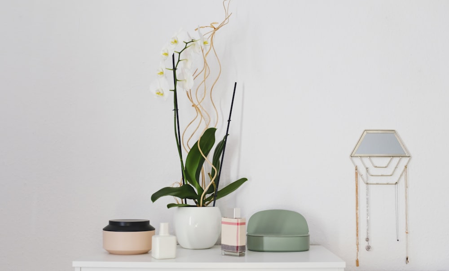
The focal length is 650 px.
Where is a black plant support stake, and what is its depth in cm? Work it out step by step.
Position in the image: (177, 117)
Edges: (173, 54), (186, 203)
Apparent size = √((186 − 173)² + (203 − 54)²) = 150 px
Physical size ≈ 45.0 cm
Depth = focal length × physical size / apparent size = 650 × 45.0 / 150 = 195.0 cm
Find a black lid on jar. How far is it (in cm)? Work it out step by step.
Position in the image: (129, 225)
Edges: (103, 228), (154, 227)
Apparent size = √((154 − 103)² + (228 − 227)²) = 51 px
Physical size ≈ 14.4 cm
Depth = focal length × physical size / apparent size = 650 × 14.4 / 51 = 183.5 cm
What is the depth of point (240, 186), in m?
2.06
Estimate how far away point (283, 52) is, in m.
2.10
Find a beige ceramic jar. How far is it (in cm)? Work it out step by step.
Position in the image: (128, 236)
Edges: (103, 238), (154, 234)
Apparent size = √((154 − 103)² + (238 − 234)²) = 51 px
Physical size ≈ 14.3 cm
Depth = focal length × physical size / apparent size = 650 × 14.3 / 51 = 182.3 cm
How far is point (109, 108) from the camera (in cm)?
208.0
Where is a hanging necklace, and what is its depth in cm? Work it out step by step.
Position in the image: (357, 216)
Edges: (355, 165), (357, 266)
Apparent size = √((357 − 355)² + (266 − 165)²) = 101 px
Physical size ≈ 31.6 cm
Depth = focal length × physical size / apparent size = 650 × 31.6 / 101 = 203.4 cm
